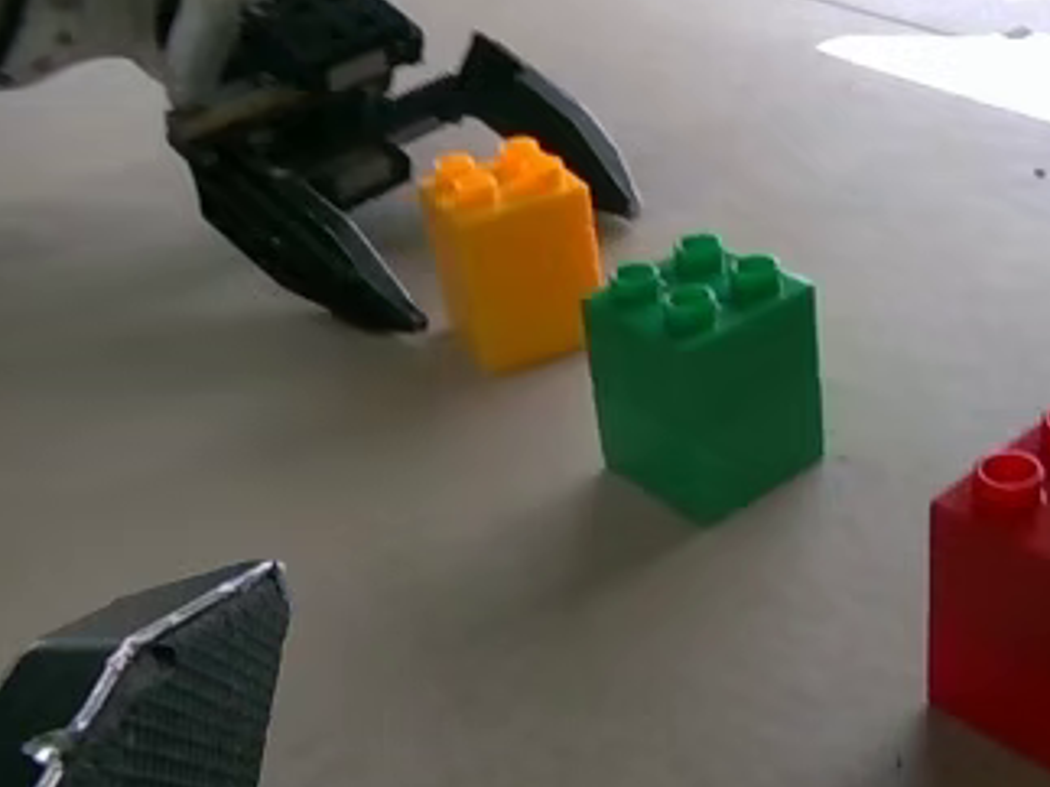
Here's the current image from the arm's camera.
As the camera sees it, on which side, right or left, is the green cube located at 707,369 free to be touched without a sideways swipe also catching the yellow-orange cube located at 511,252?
right
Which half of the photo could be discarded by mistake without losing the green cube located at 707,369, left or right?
left
